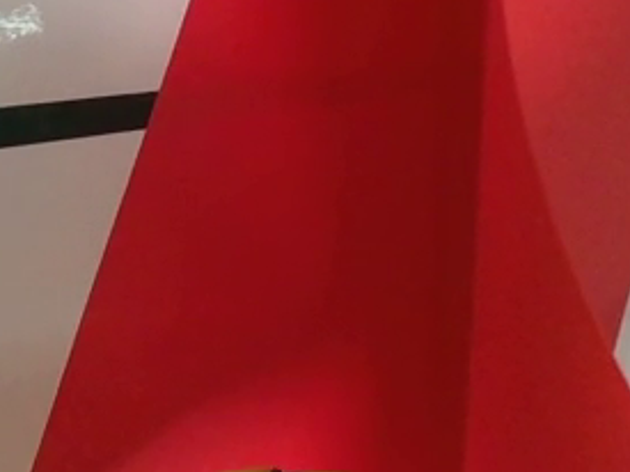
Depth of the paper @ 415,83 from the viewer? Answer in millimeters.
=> About 118 millimeters from the camera.
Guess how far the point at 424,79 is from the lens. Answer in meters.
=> The depth is 0.120 meters.
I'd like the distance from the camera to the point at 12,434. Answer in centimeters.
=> I'd estimate 9.4 centimeters.
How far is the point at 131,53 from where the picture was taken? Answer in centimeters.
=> About 9.3 centimeters.
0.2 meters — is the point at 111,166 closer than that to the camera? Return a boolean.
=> true
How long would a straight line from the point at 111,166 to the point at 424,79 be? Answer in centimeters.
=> About 4.6 centimeters apart.
